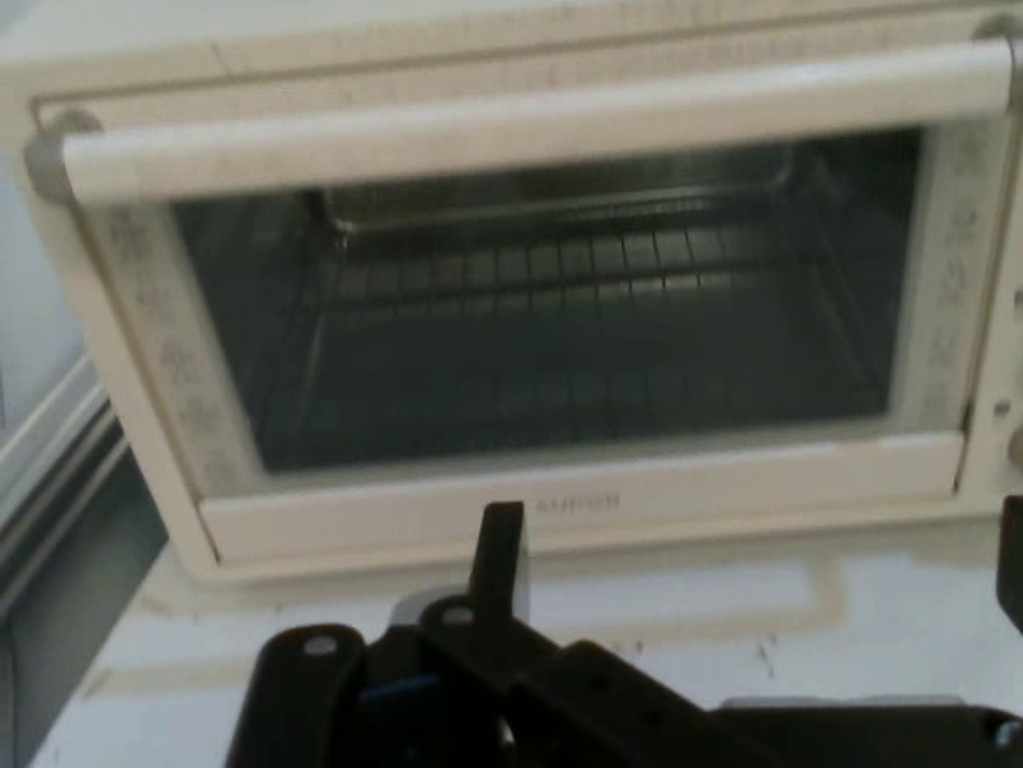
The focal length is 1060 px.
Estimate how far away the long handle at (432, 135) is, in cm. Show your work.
True size ≈ 35.6 cm
Opposite edges: (36, 176), (1013, 77)
Apparent size = √((1013 − 36)² + (176 − 77)²) = 982 px
Distance = focal length × true size ÷ apparent size = 1060 × 35.6 ÷ 982 = 38.4 cm
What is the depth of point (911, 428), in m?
0.500
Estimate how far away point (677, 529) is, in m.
0.528
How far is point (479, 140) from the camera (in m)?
0.395
